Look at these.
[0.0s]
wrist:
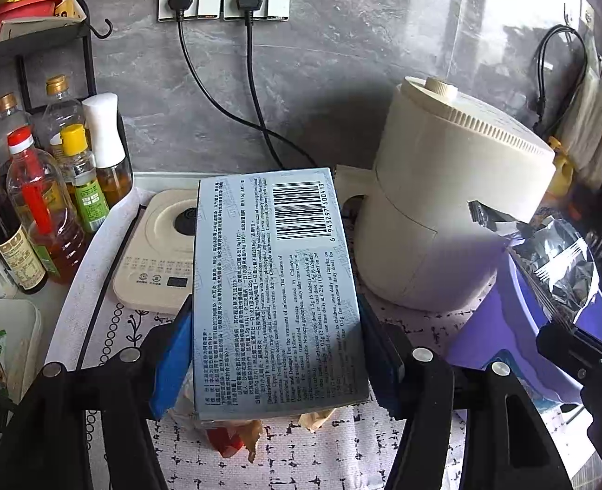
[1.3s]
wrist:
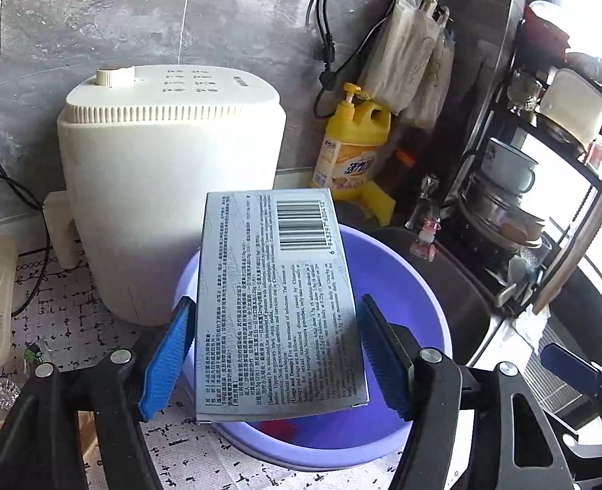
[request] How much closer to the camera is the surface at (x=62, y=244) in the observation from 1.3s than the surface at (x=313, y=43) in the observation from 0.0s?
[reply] 5.7 cm
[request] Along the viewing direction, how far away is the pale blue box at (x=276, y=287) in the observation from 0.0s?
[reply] ~10.6 cm
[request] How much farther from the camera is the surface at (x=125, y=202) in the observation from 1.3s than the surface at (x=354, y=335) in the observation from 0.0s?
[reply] 7.6 cm
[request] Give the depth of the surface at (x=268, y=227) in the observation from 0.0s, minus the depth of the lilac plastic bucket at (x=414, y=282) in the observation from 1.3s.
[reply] -10.8 cm
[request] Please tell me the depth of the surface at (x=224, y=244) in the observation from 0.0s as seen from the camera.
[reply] ~11.3 cm
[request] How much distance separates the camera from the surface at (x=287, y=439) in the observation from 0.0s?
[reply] ~23.0 cm
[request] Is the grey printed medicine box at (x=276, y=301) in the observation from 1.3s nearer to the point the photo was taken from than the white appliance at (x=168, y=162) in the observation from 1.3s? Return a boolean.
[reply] True
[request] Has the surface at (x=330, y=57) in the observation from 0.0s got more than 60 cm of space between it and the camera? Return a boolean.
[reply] False
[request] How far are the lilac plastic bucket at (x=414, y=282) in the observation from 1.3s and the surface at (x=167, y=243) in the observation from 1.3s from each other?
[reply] ~20.6 cm
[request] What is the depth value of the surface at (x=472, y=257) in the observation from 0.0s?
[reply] ~27.9 cm
